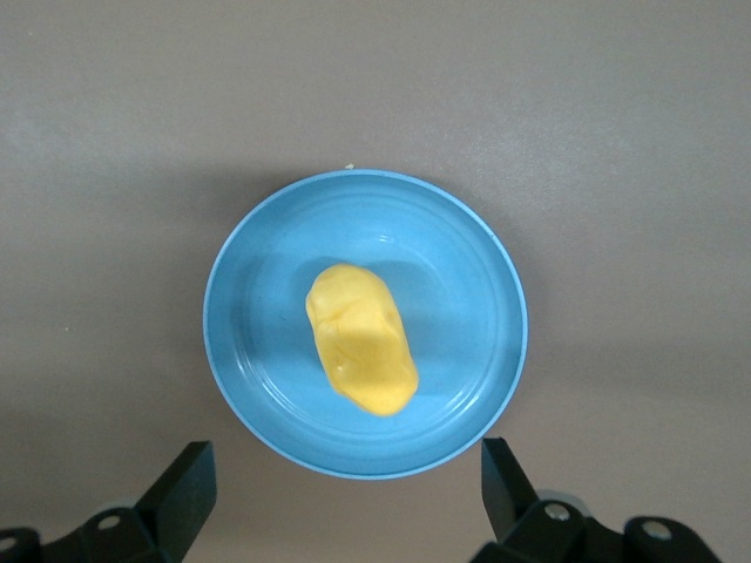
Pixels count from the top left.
Suppose the lumpy yellow potato and the smooth blue plate at pixel column 390, row 223 traded containers that were each made to measure. Which would end up not fitting, the smooth blue plate at pixel column 390, row 223 or the lumpy yellow potato?
Answer: the smooth blue plate
If a claw at its widest opening fit the smooth blue plate at pixel column 390, row 223 with no room to spare, could it pick up the lumpy yellow potato?
Answer: yes
